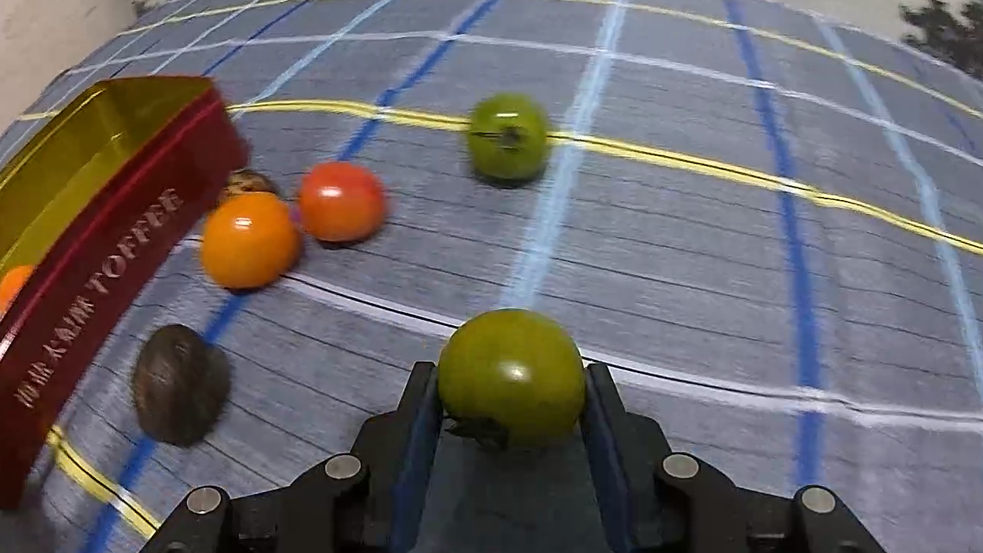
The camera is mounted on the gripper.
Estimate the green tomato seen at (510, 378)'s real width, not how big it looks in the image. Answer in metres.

0.034 m

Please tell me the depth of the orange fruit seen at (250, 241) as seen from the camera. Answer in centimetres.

15.1 cm

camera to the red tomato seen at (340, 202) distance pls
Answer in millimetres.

166 mm

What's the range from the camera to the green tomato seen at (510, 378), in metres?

0.100 m

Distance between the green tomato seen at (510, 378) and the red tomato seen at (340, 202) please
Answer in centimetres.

10.2 cm

